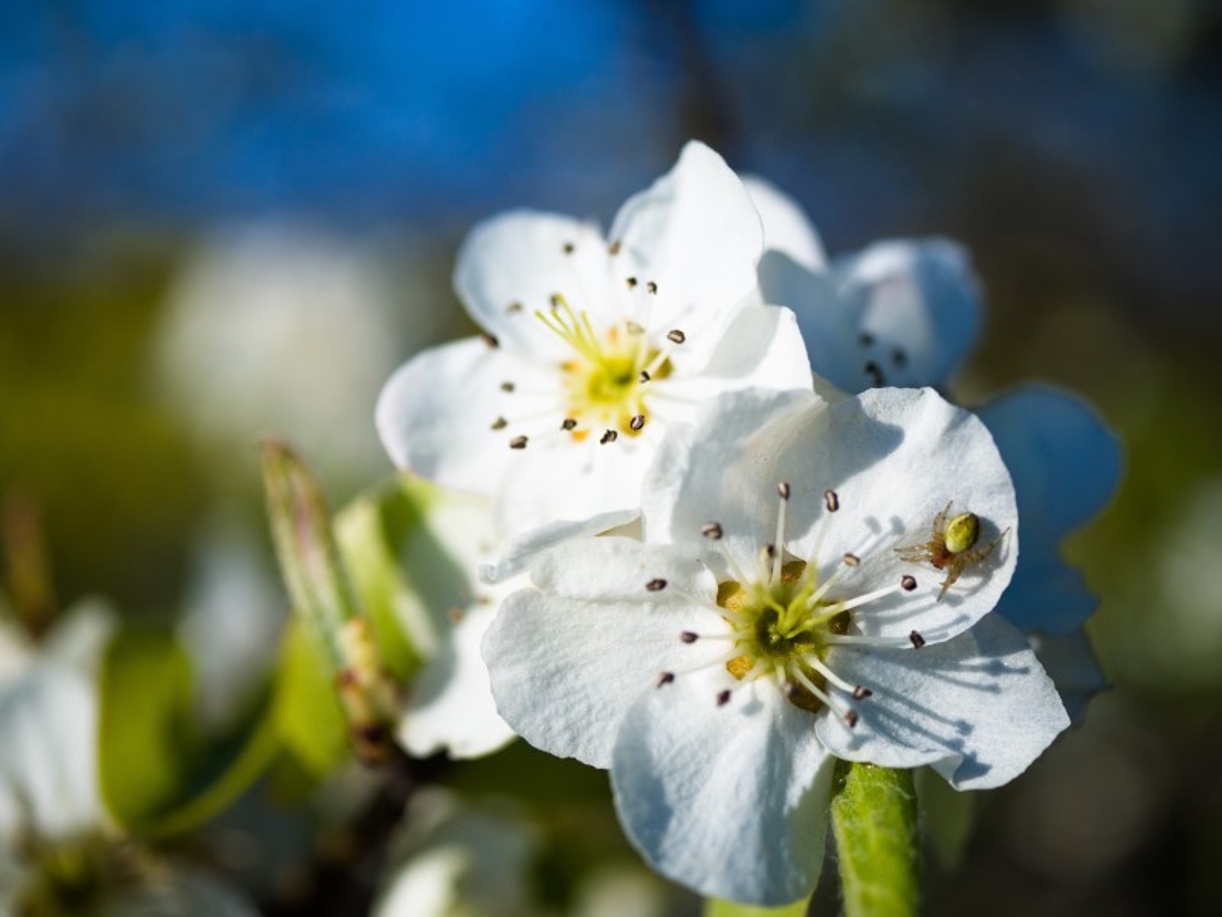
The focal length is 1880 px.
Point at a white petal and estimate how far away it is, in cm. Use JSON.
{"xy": [868, 483], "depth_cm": 10.2}
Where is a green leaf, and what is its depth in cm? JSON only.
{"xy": [144, 726], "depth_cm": 12.6}
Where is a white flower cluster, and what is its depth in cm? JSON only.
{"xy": [732, 521], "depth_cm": 10.2}
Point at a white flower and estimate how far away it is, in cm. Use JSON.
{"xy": [778, 633], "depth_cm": 10.3}
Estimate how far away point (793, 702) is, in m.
0.101
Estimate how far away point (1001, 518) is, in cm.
9.9
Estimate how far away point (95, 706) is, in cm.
12.6
